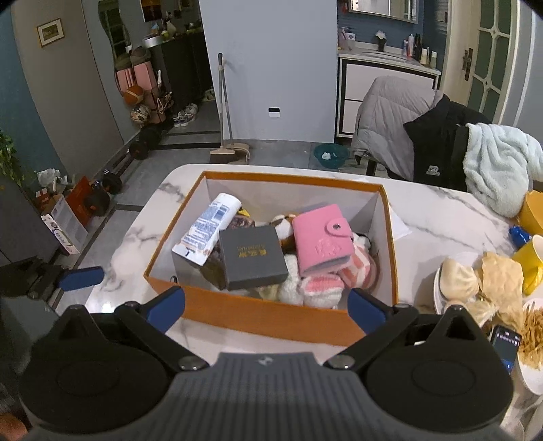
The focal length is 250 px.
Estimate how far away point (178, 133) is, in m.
2.533
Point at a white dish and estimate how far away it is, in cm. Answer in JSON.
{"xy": [468, 257], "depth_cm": 34.8}
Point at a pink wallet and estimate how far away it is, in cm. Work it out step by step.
Pixel: (323, 234)
Opposite edges: (296, 244), (352, 235)
Size in the image = sqrt((352 - 296)^2 + (244 - 235)^2) = 57 px
Real size ≈ 7.8 cm
Depth = focal length * real size / size in the image = 250 * 7.8 / 57 = 34.2 cm
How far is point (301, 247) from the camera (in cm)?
34.4
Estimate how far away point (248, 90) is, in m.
1.774
